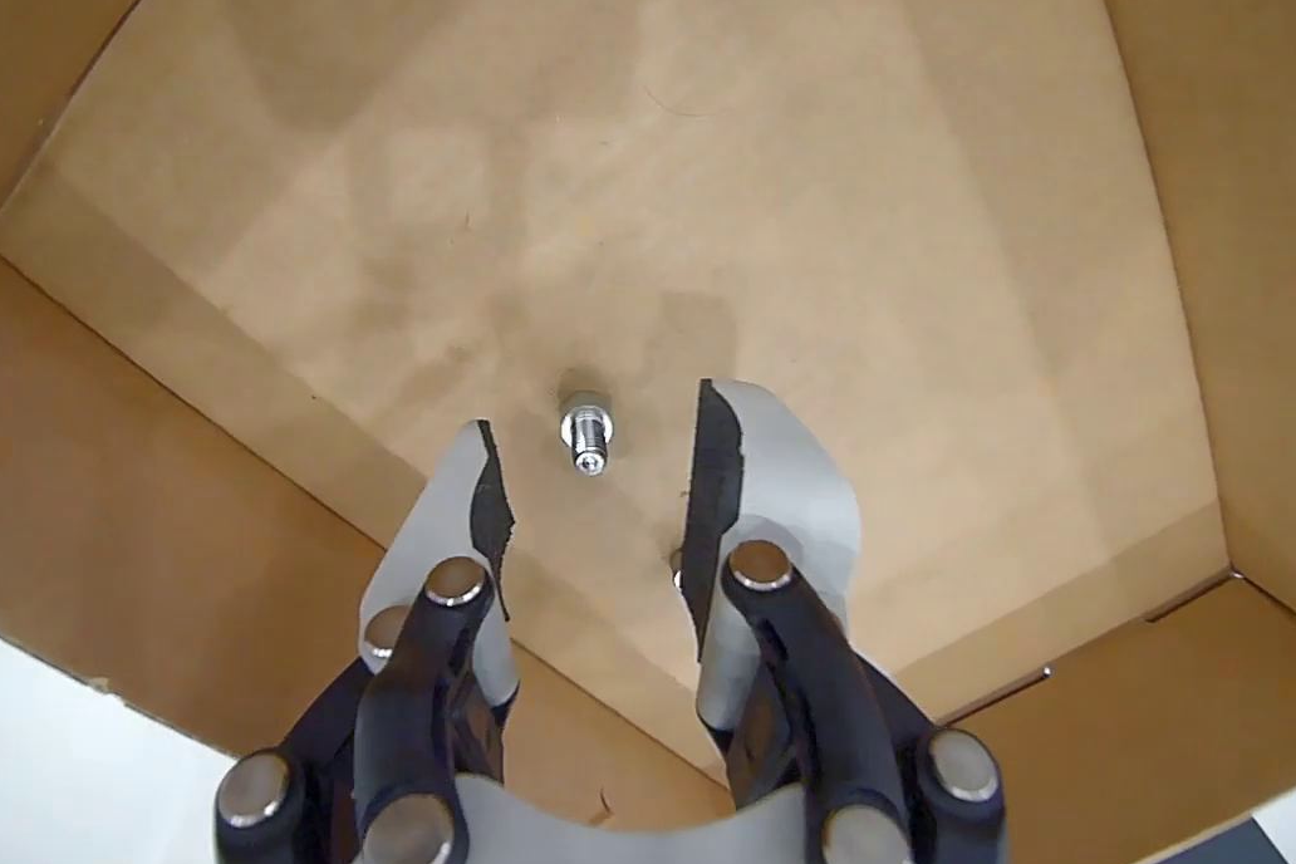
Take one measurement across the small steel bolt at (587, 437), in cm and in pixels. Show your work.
Actual size: about 1.9 cm
Edge pixels: (587, 392), (587, 475)
Size in pixels = 475 - 392 = 83 px
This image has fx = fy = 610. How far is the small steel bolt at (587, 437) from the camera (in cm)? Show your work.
Depth = focal length * actual size / size in pixels = 610 * 1.9 / 83 = 14.0 cm
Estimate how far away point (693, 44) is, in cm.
10.8
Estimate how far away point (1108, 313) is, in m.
0.141
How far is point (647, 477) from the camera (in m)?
0.156
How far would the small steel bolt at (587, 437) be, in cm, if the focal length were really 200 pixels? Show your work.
Depth = focal length * actual size / size in pixels = 200 * 1.9 / 83 = 4.6 cm
